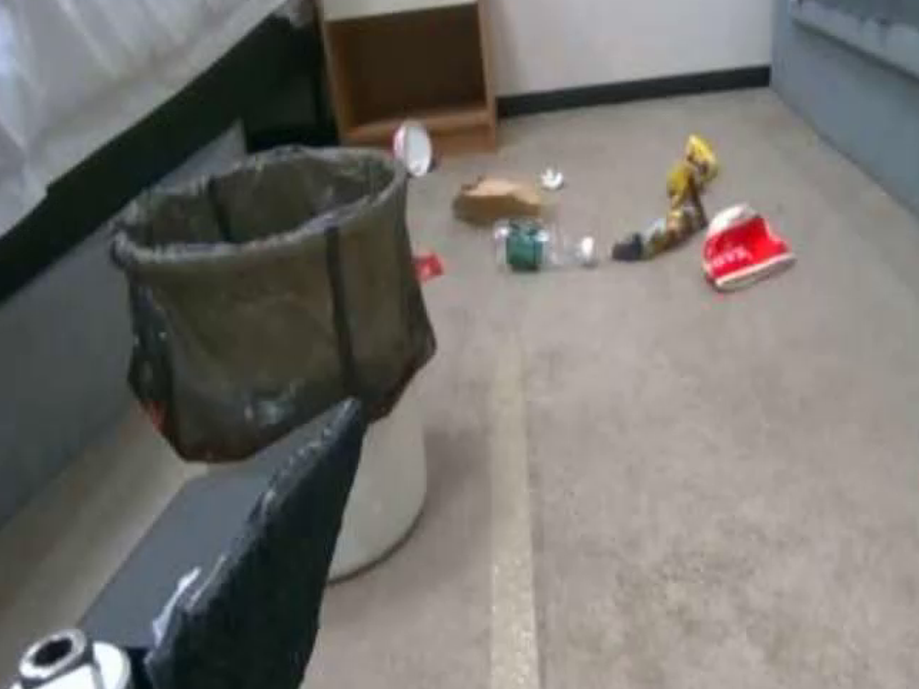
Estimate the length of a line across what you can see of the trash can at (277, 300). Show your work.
True size ~ 22.2 cm
Edges: (131, 325), (415, 277)
Apparent size = sqrt((415 - 131)**2 + (325 - 277)**2) = 288 px
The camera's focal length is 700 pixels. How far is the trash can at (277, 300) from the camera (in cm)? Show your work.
Distance from the camera = focal length * true size / apparent size = 700 * 22.2 / 288 = 54.0 cm
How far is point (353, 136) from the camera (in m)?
1.687
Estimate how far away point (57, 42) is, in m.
0.728
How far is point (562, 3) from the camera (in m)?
1.847
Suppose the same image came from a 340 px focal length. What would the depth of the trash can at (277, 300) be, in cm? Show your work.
Distance from the camera = focal length * true size / apparent size = 340 * 22.2 / 288 = 26.2 cm
